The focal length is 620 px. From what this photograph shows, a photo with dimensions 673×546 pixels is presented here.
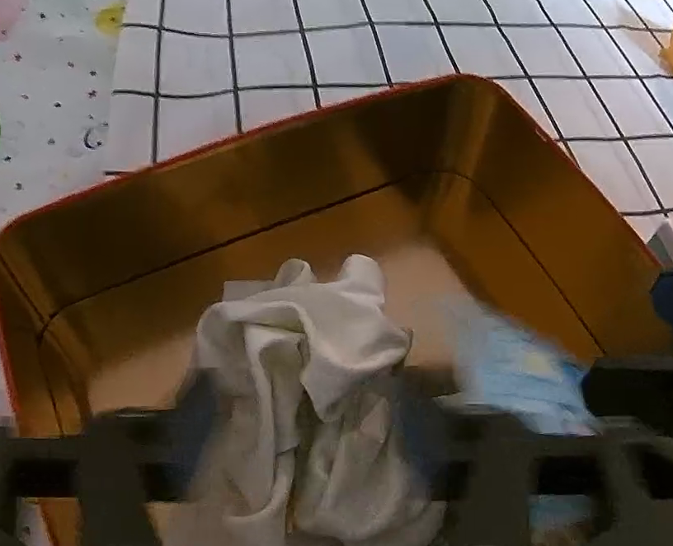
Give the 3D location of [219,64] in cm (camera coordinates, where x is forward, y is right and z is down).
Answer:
(30.0, -5.9, -10.7)

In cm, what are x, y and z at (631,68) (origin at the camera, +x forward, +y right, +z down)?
(32.7, 17.9, -12.0)

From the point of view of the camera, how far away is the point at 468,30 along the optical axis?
332mm

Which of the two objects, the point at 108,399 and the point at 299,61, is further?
the point at 299,61

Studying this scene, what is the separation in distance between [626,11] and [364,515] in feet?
1.217

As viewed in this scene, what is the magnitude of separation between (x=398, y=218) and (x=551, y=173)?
7.0 cm

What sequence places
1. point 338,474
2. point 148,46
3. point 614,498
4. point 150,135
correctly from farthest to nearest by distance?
point 148,46, point 150,135, point 338,474, point 614,498

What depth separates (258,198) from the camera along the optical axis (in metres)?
0.219

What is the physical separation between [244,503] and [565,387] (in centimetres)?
8.9

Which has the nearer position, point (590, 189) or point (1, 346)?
point (1, 346)

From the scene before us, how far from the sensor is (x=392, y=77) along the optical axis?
0.305 metres

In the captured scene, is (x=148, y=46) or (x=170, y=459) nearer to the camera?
(x=170, y=459)

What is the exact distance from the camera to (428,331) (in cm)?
22.8

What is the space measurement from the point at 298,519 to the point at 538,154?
0.142 m

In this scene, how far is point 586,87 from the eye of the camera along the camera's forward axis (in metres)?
0.312

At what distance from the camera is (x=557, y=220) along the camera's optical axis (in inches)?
8.26

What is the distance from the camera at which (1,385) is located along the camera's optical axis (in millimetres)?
204

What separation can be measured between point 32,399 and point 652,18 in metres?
0.424

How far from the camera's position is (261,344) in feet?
0.514

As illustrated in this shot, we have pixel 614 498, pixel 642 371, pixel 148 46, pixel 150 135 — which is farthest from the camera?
pixel 148 46

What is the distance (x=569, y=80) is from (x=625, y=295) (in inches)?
6.77

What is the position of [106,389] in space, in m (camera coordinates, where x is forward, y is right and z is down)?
(0.209, -0.082, 0.043)

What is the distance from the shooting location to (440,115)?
0.226m
